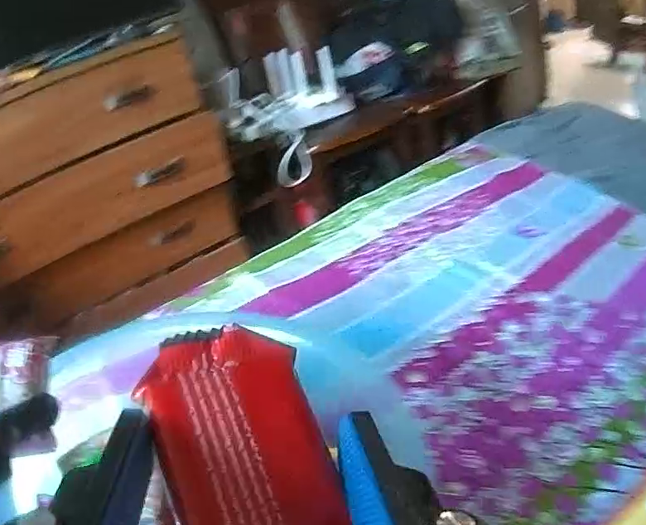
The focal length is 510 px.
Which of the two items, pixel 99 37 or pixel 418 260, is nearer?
pixel 418 260

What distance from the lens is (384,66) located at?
1616 mm

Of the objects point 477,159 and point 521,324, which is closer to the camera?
point 521,324

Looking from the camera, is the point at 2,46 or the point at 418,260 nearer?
the point at 418,260

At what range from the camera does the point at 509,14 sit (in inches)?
79.89

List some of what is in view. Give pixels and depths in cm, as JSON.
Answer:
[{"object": "red snack packet", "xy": [246, 466], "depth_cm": 10.3}]

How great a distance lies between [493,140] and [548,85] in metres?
2.35

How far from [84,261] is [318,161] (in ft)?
2.26

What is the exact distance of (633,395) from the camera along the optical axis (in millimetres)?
452

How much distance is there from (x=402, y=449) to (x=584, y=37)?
16.690ft

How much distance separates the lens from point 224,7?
1.50 metres

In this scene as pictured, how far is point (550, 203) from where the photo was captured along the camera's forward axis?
77.1cm

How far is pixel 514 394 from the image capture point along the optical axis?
47.9cm

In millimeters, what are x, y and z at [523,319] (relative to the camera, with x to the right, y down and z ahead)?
(238, 62, 566)

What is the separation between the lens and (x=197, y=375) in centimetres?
11.5

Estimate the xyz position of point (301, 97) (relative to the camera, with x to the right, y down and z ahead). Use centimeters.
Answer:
(-5.3, -51.0, 151.9)

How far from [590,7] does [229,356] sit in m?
4.46

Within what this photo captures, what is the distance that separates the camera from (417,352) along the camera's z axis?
0.54m
